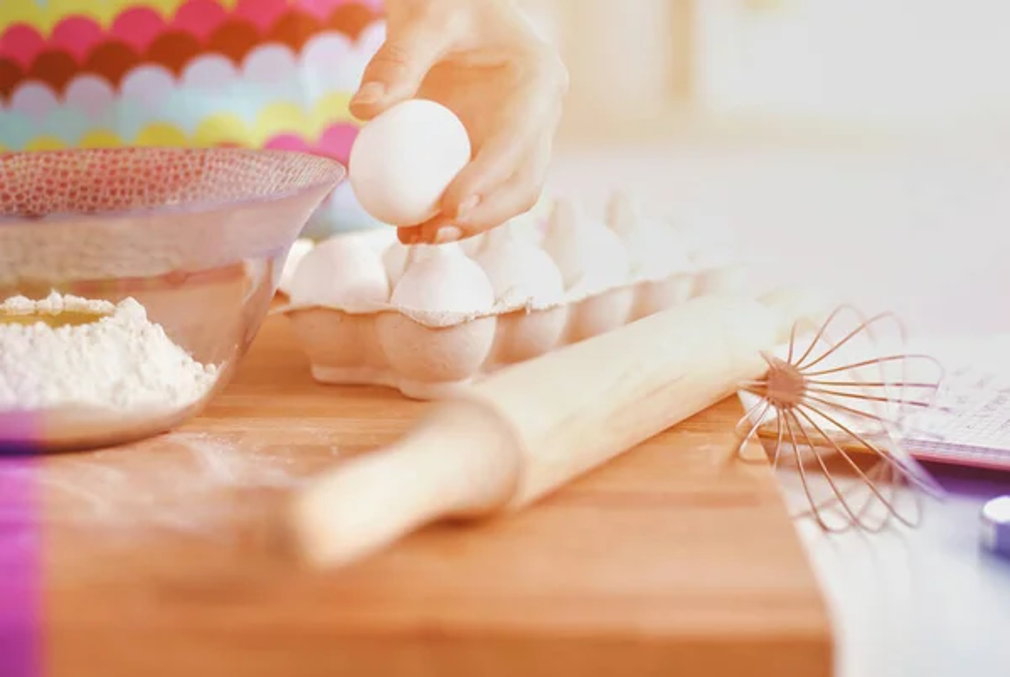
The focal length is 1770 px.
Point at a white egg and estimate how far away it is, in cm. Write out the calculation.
Pixel: (408, 160)
Endpoints: (369, 213), (446, 108)
Apparent size = sqrt((446 - 369)^2 + (213 - 108)^2) = 130 px
True size ≈ 5.3 cm
Depth = focal length * true size / apparent size = 1770 * 5.3 / 130 = 72.2 cm
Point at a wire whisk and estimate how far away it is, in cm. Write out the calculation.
Pixel: (845, 418)
Endpoints: (825, 320), (872, 531)
Apparent size = sqrt((872 - 825)^2 + (531 - 320)^2) = 216 px
True size ≈ 9.0 cm
Depth = focal length * true size / apparent size = 1770 * 9.0 / 216 = 73.8 cm
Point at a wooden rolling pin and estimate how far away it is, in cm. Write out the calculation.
Pixel: (542, 426)
Endpoints: (295, 538), (800, 305)
Apparent size = sqrt((800 - 295)^2 + (538 - 305)^2) = 556 px
True size ≈ 19.7 cm
Depth = focal length * true size / apparent size = 1770 * 19.7 / 556 = 62.7 cm
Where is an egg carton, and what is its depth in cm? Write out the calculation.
Pixel: (487, 295)
Endpoints: (295, 325), (736, 258)
Apparent size = sqrt((736 - 295)^2 + (325 - 258)^2) = 446 px
True size ≈ 20.1 cm
Depth = focal length * true size / apparent size = 1770 * 20.1 / 446 = 79.8 cm
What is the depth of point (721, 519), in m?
0.629
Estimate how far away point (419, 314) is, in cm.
74.9
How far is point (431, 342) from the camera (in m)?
0.755
